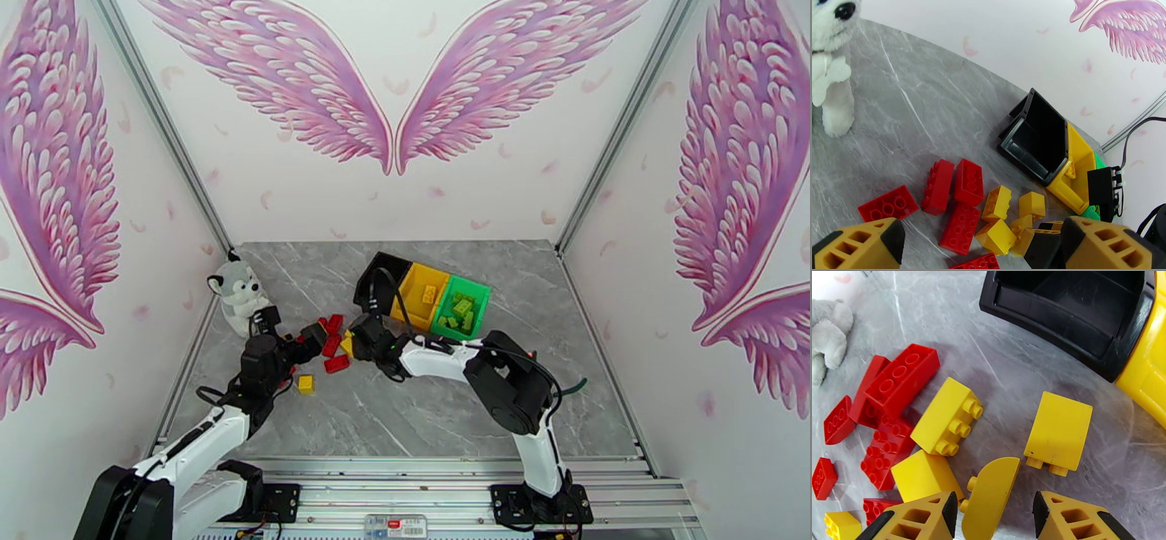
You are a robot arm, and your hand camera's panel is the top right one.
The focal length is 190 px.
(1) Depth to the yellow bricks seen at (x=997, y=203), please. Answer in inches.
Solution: Estimated at 9.3 inches.
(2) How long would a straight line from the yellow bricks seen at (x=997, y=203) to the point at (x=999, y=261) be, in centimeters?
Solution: Looks like 8.8 centimeters.
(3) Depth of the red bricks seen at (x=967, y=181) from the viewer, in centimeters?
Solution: Estimated at 23.0 centimeters.
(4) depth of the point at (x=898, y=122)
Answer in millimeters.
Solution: It's about 255 millimeters away.
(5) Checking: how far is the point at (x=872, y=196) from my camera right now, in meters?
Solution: 0.178 meters, roughly.
